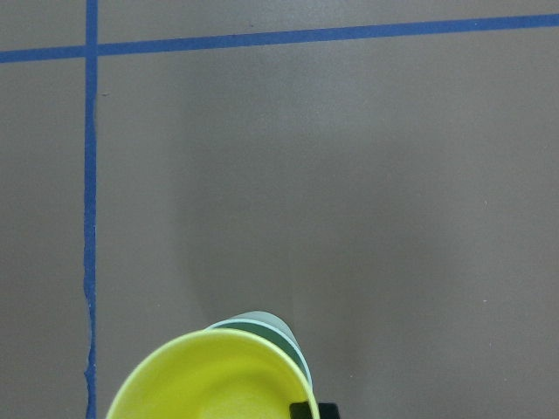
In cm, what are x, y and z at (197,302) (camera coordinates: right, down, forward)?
(-6.3, 7.3, 30.9)

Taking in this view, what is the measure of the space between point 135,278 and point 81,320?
53 millimetres

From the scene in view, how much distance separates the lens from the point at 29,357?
0.312 metres

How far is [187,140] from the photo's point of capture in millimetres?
321

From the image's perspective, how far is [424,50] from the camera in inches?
12.50

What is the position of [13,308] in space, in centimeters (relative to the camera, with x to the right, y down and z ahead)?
(-21.0, 7.9, 31.6)

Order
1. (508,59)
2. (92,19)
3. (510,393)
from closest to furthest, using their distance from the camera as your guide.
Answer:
(510,393) → (508,59) → (92,19)

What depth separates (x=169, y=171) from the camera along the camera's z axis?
12.57 inches

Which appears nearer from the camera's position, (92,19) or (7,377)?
(7,377)

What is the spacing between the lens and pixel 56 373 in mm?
310

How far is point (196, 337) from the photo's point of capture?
0.574 ft

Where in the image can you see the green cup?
(293, 344)

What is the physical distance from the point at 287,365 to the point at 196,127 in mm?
213

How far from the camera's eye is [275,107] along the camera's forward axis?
0.320 meters

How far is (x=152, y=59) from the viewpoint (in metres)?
0.328

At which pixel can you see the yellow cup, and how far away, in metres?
(210, 380), 0.200 metres

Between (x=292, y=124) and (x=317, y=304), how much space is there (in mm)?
141

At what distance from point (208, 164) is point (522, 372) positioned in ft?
0.926

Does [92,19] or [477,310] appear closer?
[477,310]
